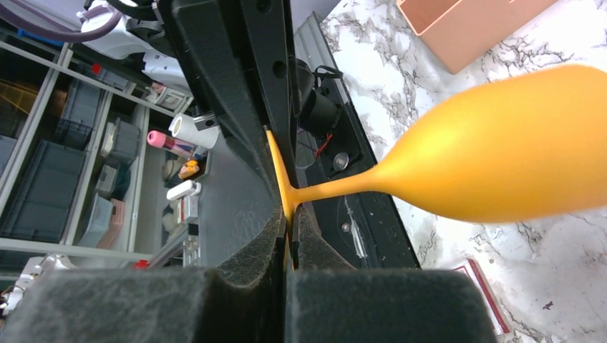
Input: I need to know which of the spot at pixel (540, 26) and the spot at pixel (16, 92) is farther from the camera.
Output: the spot at pixel (16, 92)
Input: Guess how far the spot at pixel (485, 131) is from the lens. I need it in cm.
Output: about 12.8 centimeters
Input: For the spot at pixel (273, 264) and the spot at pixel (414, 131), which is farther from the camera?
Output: the spot at pixel (414, 131)
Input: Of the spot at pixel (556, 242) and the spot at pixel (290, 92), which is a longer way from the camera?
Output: the spot at pixel (556, 242)
